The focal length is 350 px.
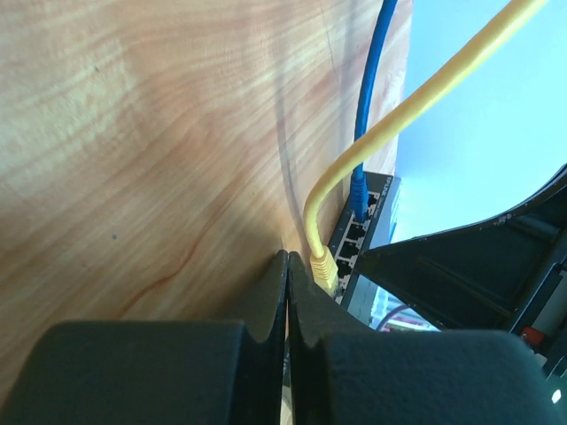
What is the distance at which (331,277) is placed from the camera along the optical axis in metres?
0.181

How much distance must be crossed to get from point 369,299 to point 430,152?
301 millimetres

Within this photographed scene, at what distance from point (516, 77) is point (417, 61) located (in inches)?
4.35

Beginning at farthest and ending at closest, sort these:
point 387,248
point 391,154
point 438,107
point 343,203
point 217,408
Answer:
1. point 438,107
2. point 391,154
3. point 343,203
4. point 387,248
5. point 217,408

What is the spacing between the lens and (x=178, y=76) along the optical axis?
3.00 inches

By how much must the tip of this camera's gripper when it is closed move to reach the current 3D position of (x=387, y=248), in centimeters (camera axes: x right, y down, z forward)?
(5.6, -0.2, 4.2)

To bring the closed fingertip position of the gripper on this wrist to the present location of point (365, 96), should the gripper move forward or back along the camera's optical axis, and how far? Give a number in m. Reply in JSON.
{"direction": "forward", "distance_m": 0.022}

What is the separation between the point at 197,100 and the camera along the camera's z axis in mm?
83

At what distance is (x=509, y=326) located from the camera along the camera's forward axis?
153mm

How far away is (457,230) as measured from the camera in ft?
0.555

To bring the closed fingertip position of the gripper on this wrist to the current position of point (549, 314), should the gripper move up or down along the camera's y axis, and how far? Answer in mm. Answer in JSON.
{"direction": "down", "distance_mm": 22}

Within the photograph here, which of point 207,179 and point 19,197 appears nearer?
point 19,197

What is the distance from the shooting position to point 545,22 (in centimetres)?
34.7

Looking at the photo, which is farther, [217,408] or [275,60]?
[275,60]

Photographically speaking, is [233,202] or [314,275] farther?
[314,275]

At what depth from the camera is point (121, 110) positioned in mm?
65

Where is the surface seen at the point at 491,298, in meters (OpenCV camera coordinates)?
(0.095, 0.039, 0.160)

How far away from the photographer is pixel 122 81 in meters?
0.064

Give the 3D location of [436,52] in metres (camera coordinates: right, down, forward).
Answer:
(0.172, -0.190, 0.400)

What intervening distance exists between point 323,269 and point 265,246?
1.87 inches

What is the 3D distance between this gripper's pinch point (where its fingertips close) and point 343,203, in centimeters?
9.7

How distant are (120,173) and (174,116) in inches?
0.74

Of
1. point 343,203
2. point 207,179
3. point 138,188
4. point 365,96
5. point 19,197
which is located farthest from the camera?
point 343,203

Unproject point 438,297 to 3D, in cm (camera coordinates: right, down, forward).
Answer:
(7.6, 4.2, 17.6)

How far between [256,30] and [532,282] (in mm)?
151

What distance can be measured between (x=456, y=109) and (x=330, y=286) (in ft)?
1.182

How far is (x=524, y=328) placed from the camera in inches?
5.92
